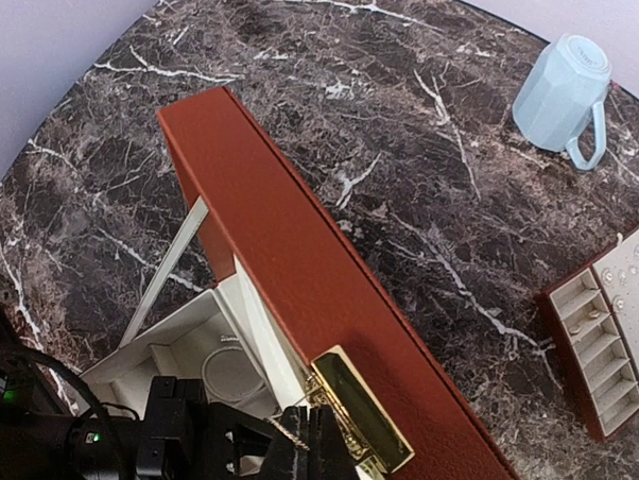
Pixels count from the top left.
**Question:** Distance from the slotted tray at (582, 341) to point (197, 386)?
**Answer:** 307 mm

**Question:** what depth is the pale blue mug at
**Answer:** 260 mm

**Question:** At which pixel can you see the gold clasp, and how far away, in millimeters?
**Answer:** (361, 405), 85 mm

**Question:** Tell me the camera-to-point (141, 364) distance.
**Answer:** 294 mm

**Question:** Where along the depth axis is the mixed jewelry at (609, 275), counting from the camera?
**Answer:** 259 mm

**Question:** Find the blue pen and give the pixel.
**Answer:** Not in frame

